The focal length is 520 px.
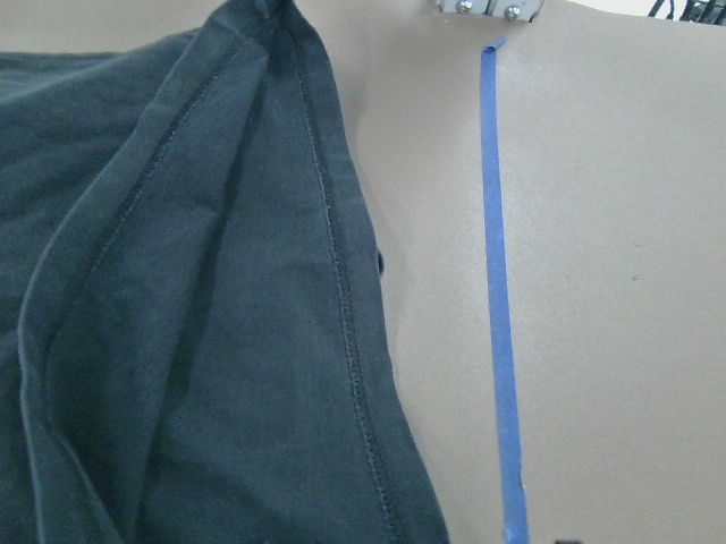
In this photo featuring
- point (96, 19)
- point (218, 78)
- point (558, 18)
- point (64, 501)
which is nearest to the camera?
point (64, 501)

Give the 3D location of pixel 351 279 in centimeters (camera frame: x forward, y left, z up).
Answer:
(25.8, 0.7, -0.4)

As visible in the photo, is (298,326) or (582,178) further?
(582,178)

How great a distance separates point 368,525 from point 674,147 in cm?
28.3

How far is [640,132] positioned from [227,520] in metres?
0.314

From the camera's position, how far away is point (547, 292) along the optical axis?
26.9 centimetres

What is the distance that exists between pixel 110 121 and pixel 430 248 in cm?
18.7

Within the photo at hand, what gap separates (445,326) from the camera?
25.7 cm

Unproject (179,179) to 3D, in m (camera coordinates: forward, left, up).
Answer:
(0.278, 0.098, 0.048)

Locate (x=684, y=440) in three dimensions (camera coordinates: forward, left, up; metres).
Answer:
(0.239, -0.147, -0.078)

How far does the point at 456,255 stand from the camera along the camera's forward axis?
0.276 metres

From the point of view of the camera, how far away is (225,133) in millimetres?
291

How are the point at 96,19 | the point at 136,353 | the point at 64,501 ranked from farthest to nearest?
the point at 96,19, the point at 136,353, the point at 64,501

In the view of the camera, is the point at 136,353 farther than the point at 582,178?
No

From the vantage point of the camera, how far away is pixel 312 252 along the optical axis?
10.33 inches

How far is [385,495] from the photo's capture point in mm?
207

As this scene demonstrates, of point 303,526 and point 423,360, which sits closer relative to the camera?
point 303,526

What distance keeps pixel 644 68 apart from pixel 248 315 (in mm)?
307

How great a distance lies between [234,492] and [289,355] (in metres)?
0.061

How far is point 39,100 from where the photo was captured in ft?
0.909

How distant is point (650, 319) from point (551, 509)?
11.1cm

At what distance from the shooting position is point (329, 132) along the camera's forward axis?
29.2cm

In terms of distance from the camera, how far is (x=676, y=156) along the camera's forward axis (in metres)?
0.318
